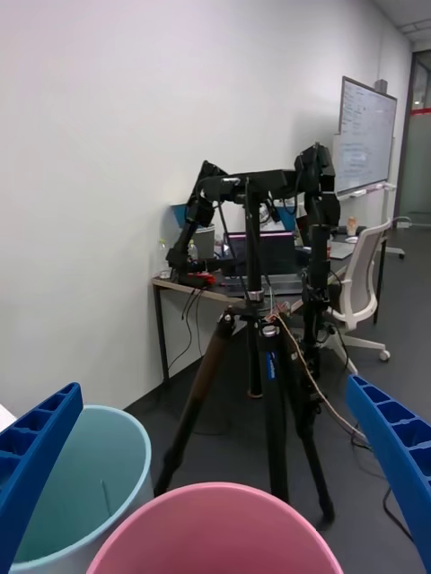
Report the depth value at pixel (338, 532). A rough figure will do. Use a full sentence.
In camera coordinates, pixel (338, 532) has a depth of 1.3 metres.
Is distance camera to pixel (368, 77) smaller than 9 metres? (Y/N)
Y
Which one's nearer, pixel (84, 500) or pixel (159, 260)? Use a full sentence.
Looking at pixel (84, 500) and pixel (159, 260), what sits nearer the lens is pixel (84, 500).
